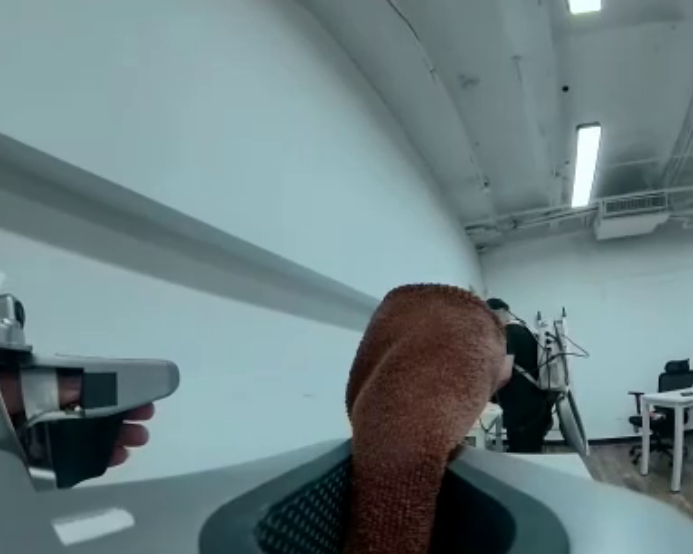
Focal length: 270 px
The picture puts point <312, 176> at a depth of 1.22 meters.
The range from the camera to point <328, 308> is 1.37 meters.
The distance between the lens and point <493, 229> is 3.45 meters.
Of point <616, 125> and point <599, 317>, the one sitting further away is point <599, 317>.
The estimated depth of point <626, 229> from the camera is 2.45 meters.
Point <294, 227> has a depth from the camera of 1.08 meters.
